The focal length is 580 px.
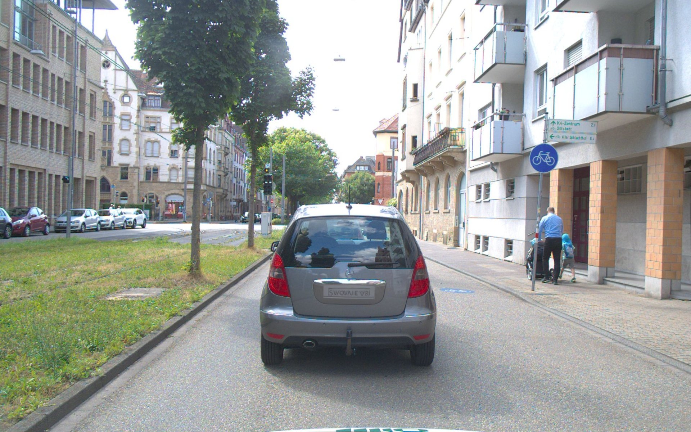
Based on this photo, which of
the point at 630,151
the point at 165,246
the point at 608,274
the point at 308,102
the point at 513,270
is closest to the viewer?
the point at 630,151

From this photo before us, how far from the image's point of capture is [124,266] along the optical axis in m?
15.0

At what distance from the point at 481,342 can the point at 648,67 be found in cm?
739

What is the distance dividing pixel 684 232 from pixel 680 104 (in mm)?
3368

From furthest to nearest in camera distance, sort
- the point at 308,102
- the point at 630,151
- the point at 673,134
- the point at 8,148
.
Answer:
the point at 8,148, the point at 308,102, the point at 630,151, the point at 673,134

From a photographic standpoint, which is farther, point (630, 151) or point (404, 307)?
point (630, 151)

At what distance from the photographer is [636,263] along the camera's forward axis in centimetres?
1472

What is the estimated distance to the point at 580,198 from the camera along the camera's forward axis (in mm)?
18569

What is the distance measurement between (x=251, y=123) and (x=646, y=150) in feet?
42.6

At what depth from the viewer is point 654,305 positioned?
1038cm

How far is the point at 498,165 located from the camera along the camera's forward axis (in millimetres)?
22160

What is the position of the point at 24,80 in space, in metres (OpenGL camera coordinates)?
(-21.24, 8.19, -37.82)

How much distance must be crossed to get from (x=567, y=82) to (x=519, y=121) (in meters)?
5.83

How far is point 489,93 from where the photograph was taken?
77.7 ft

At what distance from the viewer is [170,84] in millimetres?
10945

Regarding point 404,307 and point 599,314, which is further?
point 599,314

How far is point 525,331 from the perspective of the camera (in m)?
8.00

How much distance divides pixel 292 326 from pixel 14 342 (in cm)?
279

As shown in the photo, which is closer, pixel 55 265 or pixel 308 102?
pixel 55 265

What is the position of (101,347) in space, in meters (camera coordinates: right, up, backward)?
(-2.59, -1.33, -6.03)

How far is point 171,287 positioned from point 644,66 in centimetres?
1000

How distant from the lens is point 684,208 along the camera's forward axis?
42.0ft

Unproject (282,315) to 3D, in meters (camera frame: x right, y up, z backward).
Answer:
(-0.64, -0.92, -5.44)
